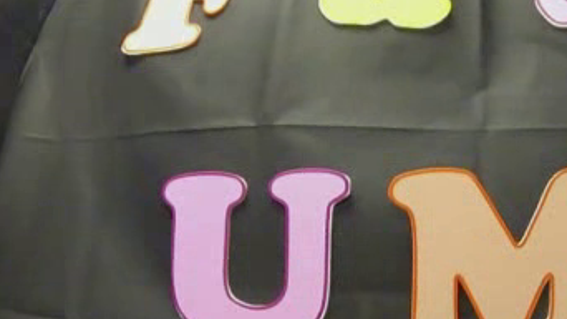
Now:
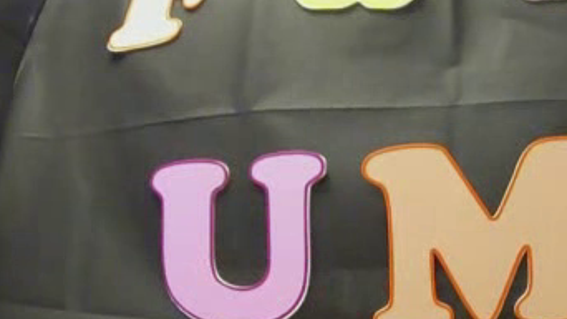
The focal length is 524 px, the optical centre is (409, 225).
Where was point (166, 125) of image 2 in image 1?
[181, 134]
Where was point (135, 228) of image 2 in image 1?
[143, 239]
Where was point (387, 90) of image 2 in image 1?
[413, 111]
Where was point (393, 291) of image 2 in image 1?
[415, 316]
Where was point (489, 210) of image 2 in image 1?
[514, 237]
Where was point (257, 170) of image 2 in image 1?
[277, 186]
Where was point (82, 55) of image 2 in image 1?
[93, 56]
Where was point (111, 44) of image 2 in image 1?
[126, 46]
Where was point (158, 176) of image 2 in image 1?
[171, 187]
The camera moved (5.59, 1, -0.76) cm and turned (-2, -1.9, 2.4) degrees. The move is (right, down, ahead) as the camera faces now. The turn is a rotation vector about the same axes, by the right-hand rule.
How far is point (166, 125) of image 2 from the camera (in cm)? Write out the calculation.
Match in image 1: (181, 134)
Lens distortion: too large to triangulate
Estimated depth ~ 79.3 cm
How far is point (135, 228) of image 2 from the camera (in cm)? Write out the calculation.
Match in image 1: (143, 239)
Lens distortion: too large to triangulate
Estimated depth ~ 75.8 cm
